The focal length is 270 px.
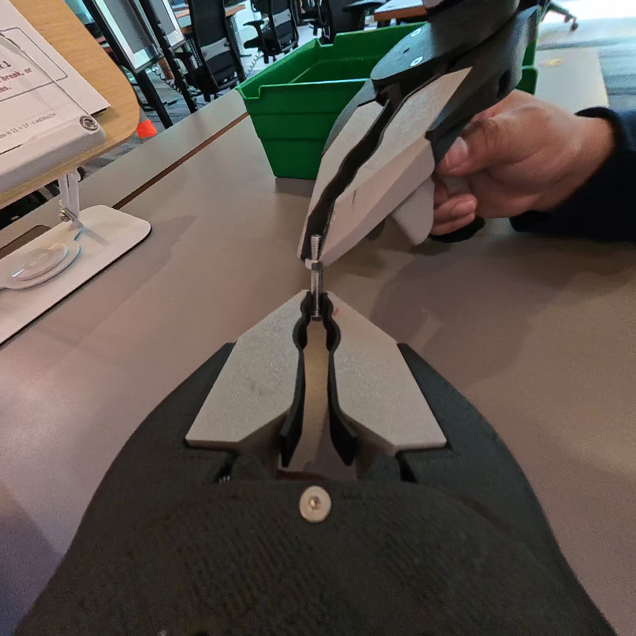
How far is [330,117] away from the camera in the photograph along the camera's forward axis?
278 millimetres

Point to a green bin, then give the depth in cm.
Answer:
(309,103), 27.4 cm

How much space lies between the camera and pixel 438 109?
110 millimetres

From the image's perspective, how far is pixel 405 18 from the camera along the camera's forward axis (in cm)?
124.2

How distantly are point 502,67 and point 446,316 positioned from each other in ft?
0.459

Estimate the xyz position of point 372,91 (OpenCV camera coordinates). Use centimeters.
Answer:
(3.2, -13.3, 15.7)

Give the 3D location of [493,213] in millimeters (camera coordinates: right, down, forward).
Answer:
(133, -79, 202)

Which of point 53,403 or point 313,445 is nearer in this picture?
point 313,445

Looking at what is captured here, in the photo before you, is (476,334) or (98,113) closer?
(476,334)

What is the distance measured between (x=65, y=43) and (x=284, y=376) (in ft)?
1.230

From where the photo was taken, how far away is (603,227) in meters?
0.206

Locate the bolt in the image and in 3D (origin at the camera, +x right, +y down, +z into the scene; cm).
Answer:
[315, 282], at (-0.1, -1.7, 13.0)

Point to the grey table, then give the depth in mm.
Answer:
(172, 309), 252 mm

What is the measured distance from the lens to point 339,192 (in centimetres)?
13.4

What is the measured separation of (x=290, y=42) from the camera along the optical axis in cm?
308.8

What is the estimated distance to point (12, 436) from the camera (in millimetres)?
199

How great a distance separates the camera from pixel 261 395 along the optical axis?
0.076 m

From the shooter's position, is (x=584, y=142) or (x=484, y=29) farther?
(x=584, y=142)

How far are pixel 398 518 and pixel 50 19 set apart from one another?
0.430m
